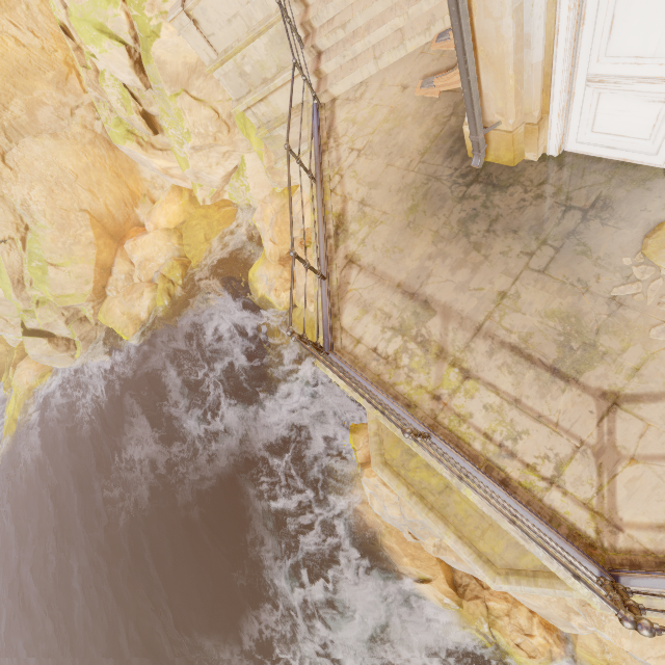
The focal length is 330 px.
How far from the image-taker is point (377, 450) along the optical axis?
994cm

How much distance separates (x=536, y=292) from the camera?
4.09m

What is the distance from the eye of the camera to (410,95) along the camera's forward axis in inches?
242

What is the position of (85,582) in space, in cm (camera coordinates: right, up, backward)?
(-1410, -1428, -1900)

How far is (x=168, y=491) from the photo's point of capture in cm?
1806

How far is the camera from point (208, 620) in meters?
14.6

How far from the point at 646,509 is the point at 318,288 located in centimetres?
455

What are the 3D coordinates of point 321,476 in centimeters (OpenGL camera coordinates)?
(-46, -612, -1414)

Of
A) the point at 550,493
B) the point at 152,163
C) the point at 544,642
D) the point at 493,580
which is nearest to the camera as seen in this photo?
the point at 550,493

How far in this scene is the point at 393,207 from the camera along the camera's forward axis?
18.2 feet

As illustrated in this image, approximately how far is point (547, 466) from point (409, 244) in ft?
11.2

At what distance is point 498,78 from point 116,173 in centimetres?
2340

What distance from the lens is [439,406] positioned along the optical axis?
423cm

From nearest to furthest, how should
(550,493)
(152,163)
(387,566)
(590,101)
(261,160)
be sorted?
(550,493) → (590,101) → (387,566) → (261,160) → (152,163)

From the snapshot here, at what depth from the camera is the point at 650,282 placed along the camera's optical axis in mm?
3578

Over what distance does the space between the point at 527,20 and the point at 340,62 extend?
16.2 feet

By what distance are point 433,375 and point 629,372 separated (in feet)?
6.48

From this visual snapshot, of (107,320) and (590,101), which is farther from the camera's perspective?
(107,320)

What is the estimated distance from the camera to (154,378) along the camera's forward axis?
21.8 meters

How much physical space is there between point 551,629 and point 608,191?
422 inches

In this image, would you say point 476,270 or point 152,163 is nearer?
point 476,270

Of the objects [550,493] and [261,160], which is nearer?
[550,493]

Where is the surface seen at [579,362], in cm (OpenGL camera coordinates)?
(272, -33, -367)
